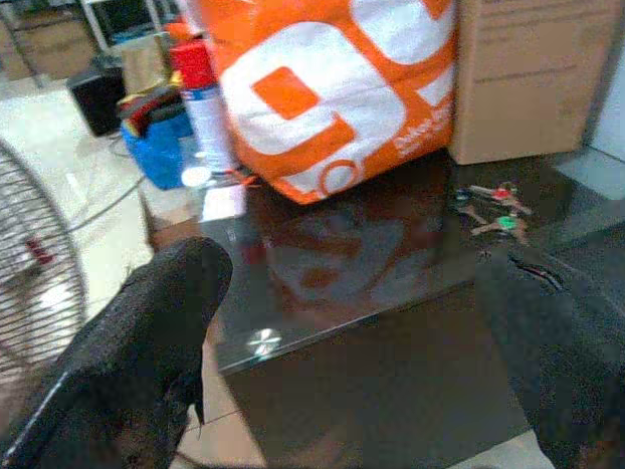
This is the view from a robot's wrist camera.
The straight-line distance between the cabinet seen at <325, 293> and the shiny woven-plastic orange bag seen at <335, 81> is 23.5 cm.
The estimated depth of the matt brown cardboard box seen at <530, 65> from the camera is 48.2 cm.
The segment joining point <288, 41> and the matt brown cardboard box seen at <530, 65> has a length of 29.2 cm.
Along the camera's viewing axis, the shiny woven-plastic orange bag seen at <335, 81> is 45.3 cm out.
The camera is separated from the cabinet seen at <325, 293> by 42.3 cm.
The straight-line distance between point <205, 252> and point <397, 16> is 43.6 cm.
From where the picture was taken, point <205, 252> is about 8.9 cm away.
